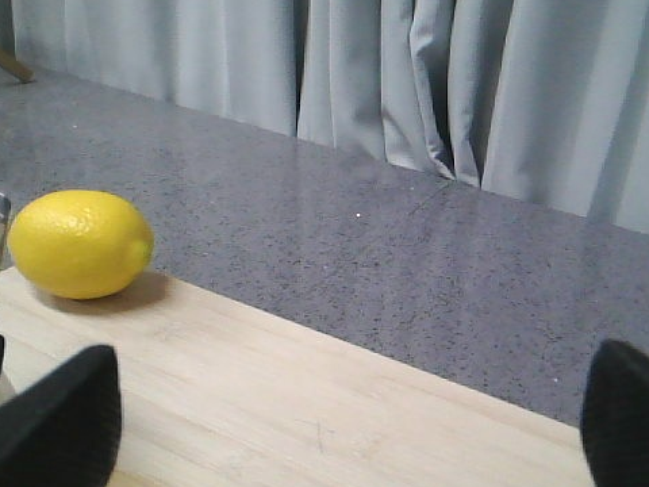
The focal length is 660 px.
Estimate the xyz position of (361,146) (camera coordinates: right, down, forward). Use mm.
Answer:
(41, -107, 724)

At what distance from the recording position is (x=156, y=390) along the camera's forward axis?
352mm

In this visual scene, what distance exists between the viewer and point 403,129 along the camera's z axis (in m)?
0.684

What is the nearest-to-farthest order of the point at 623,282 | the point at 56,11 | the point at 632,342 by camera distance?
the point at 632,342 < the point at 623,282 < the point at 56,11

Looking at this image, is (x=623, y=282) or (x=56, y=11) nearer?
(x=623, y=282)

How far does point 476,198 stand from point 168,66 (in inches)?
17.61

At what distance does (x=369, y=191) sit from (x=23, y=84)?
0.520m

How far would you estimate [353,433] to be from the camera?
0.329 metres

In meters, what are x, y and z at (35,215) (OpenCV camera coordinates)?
(-0.166, -0.016, 0.395)

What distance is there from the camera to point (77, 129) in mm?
748

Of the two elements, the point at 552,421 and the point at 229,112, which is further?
the point at 229,112

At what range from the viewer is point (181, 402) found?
345mm

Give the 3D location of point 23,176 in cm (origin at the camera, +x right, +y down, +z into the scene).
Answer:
(-27.4, -6.2, 62.5)

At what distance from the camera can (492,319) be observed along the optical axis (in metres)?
0.454

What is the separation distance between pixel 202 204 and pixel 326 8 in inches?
9.73

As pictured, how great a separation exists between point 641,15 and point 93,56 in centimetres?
67.6

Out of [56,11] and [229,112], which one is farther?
[56,11]

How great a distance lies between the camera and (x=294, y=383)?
1.181 feet

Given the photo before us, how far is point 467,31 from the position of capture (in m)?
0.592

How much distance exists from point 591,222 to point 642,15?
7.35 inches

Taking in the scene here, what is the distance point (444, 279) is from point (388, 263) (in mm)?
46

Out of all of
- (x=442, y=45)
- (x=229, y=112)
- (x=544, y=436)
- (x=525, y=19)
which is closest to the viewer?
(x=544, y=436)

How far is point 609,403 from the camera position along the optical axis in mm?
96
